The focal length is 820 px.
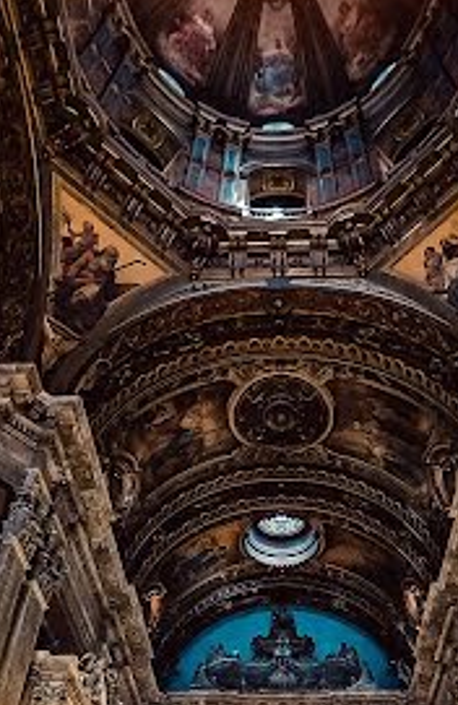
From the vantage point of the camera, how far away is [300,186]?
20582 millimetres

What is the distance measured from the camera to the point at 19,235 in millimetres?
15968

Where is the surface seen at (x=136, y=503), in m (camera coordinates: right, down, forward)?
(-2.25, 3.70, 19.90)

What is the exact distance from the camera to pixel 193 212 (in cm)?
1804

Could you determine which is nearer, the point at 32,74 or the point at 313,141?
the point at 32,74

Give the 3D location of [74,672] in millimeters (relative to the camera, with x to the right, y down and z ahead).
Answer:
(-2778, 5690, 14119)

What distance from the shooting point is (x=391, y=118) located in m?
19.6

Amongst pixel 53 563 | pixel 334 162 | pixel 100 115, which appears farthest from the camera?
pixel 334 162

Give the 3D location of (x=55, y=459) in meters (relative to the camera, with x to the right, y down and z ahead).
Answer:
(-2.99, 1.89, 14.42)

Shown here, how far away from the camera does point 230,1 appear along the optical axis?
2240 cm

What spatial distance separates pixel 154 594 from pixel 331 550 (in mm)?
5655

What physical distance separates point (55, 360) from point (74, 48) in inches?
234

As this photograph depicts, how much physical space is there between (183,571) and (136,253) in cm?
1033

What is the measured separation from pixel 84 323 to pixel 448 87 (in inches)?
355

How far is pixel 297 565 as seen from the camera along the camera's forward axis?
79.9 feet

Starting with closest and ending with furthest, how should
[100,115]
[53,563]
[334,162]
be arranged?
1. [53,563]
2. [100,115]
3. [334,162]

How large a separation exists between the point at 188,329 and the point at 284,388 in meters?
3.25

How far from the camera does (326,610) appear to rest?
82.3ft

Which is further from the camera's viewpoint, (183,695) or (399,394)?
(183,695)

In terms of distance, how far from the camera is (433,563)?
19171 millimetres

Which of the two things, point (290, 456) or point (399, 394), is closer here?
point (399, 394)

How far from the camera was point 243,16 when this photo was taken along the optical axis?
22.4 metres

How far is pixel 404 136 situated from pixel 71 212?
7365 mm
